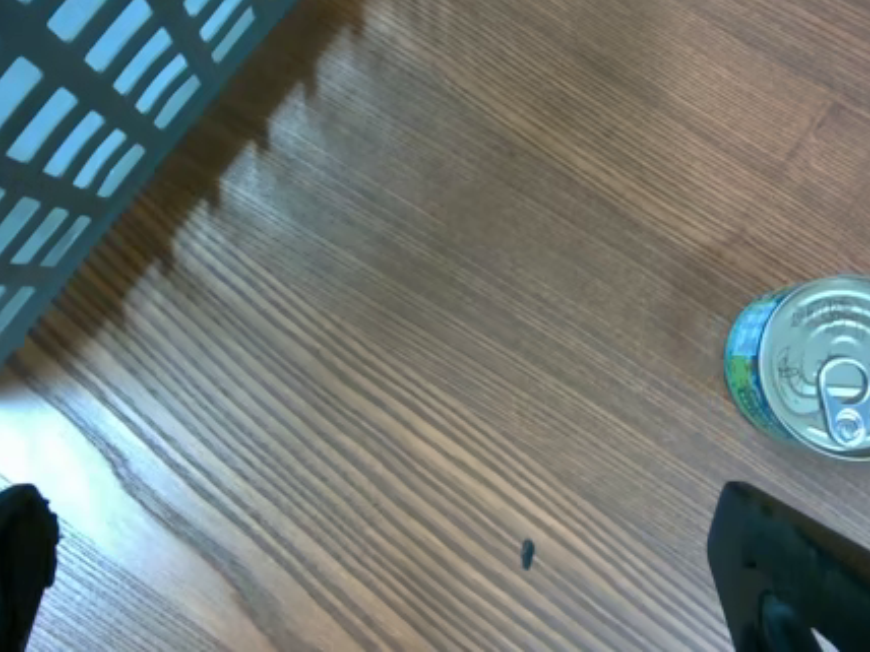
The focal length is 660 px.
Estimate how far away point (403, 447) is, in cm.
30.3
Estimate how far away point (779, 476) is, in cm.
29.4
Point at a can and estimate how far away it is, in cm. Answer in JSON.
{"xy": [836, 356], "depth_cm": 26.7}
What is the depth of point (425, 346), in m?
0.31
